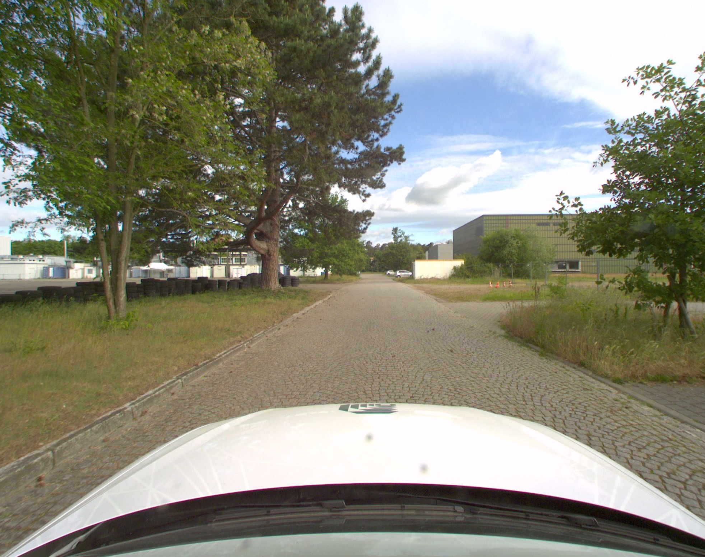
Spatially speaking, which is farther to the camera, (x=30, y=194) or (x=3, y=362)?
(x=30, y=194)

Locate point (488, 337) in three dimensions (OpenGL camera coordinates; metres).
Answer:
(3.20, -1.37, -8.16)

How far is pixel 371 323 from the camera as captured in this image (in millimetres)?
10352

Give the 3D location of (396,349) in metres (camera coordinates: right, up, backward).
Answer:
(0.87, -1.38, -6.87)

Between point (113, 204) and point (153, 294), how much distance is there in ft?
30.7

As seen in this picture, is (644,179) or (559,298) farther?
(559,298)

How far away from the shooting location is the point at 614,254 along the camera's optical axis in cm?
764

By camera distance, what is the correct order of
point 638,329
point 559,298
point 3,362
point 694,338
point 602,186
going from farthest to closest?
1. point 559,298
2. point 602,186
3. point 638,329
4. point 694,338
5. point 3,362

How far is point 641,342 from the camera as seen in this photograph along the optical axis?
5661 mm

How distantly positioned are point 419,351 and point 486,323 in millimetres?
4451

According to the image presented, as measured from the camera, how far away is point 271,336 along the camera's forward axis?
8.82 metres

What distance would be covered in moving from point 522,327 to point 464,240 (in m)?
65.1

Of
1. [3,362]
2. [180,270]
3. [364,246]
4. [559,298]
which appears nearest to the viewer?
[3,362]

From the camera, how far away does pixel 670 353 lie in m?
5.36

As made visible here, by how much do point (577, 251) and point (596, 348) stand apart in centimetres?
255

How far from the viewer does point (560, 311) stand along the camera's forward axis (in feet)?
32.1

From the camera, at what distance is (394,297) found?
2016cm

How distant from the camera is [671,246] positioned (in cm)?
588

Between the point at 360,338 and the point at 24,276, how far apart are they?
104 meters

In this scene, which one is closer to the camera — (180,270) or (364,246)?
(364,246)

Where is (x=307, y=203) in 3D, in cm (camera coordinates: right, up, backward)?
(-299, 495, -2344)

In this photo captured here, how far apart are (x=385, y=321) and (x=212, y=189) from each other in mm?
6018

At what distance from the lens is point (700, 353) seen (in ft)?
16.7
